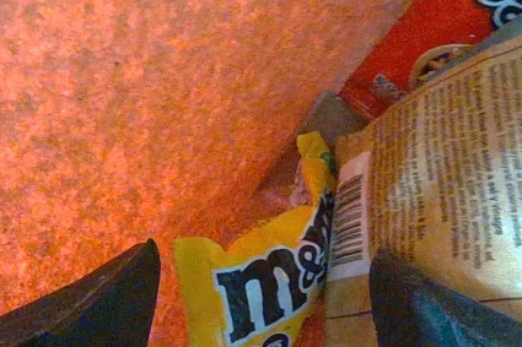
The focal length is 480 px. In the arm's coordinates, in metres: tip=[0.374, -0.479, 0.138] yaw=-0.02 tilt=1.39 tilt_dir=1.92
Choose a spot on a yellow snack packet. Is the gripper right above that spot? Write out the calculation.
Yellow snack packet: at (249, 293)
Going straight down, the gripper lands at: (261, 259)
Error right in the picture ~ -0.007 m
Error up in the picture ~ -0.010 m
Picture right, in the arm's axes = (cos(yaw), sin(yaw)) = (cos(-0.02), sin(-0.02)) = (1.000, -0.020)
Picture up, in the arm's axes = (-sin(yaw), cos(yaw)) = (0.020, 1.000)
Move = error right * picture right + error up * picture up = -0.007 * (1.000, -0.020) + (-0.010) * (0.020, 1.000) = (-0.007, -0.010) m
Target = tip + move = (0.374, -0.479) + (-0.007, -0.010) = (0.367, -0.489) m
Length of the move = sqrt((-0.007)**2 + (-0.010)**2) = 0.012 m
Lined up (within 0.02 m)? 0.012 < 0.02, so yes
